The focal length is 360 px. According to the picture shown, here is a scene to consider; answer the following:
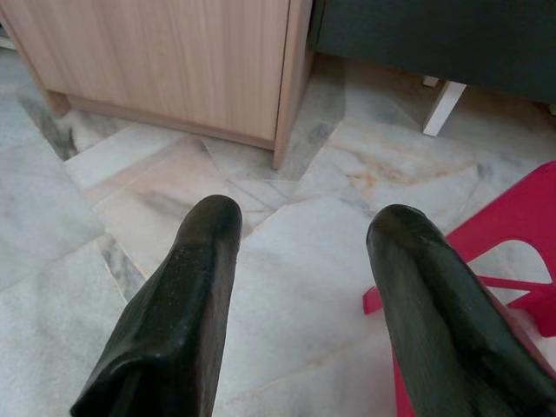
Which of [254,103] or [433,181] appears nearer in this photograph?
[254,103]

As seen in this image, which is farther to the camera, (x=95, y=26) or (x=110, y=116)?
(x=110, y=116)

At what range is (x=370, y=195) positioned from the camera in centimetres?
84.9

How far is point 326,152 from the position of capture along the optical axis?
0.92 metres

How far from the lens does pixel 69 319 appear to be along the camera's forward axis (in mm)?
624

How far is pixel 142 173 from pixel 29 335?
1.263 ft

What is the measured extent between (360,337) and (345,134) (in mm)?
547

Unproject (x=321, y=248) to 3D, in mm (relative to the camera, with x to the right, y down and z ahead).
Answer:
(86, 81, 752)

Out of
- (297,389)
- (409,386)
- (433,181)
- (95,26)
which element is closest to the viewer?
(409,386)

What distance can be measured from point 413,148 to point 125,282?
779mm

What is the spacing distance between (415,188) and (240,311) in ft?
1.71

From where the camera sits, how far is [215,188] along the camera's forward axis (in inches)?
32.12

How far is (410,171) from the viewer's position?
35.84 inches

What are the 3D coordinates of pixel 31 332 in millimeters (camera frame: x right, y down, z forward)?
(-426, 209, 607)

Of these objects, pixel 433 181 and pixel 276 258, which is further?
pixel 433 181

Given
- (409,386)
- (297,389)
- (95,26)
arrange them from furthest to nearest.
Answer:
(95,26)
(297,389)
(409,386)

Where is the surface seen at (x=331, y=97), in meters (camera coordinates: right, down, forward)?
(0.153, -0.335, 1.057)

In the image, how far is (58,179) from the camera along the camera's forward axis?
2.592ft

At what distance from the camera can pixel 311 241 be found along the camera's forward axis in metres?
0.76

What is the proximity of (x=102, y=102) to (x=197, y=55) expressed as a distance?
0.31m

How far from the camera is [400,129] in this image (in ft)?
3.30

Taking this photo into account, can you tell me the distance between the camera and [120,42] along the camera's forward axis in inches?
26.45

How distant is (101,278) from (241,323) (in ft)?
0.92
